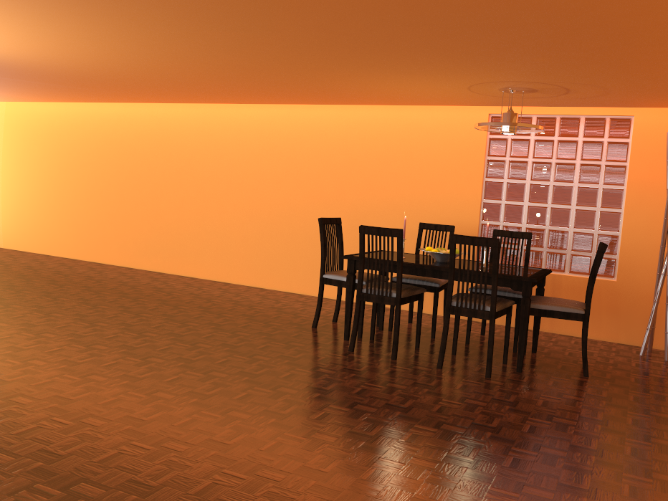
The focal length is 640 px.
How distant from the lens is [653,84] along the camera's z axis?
11.5 feet

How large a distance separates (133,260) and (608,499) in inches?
224

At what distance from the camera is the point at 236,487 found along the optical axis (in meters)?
2.12

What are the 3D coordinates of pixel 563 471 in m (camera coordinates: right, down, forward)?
(0.87, 0.84, 2.43)

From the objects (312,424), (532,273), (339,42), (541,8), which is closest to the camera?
(541,8)

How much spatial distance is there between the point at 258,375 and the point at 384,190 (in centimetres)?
268

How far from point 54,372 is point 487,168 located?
3581 millimetres

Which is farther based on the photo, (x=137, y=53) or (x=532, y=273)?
(x=532, y=273)

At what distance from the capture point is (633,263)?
4763 mm

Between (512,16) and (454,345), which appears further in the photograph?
(454,345)

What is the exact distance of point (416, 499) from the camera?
2.12m

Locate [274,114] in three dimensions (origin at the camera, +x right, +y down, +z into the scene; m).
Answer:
(-0.56, -1.30, 6.05)

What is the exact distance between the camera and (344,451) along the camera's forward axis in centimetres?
247

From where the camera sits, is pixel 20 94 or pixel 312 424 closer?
pixel 312 424

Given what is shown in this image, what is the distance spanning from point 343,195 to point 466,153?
1.17 meters

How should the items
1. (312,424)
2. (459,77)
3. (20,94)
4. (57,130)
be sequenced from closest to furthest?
(312,424) → (459,77) → (20,94) → (57,130)

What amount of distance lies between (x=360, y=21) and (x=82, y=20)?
135cm

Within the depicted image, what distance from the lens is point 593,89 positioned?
377 cm

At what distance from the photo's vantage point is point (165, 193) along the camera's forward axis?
6679 millimetres

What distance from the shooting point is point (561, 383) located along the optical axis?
3623 millimetres

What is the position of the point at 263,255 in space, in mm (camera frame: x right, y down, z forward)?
(-687, 48, 6192)

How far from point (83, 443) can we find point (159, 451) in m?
0.29

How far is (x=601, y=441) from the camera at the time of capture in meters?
2.77
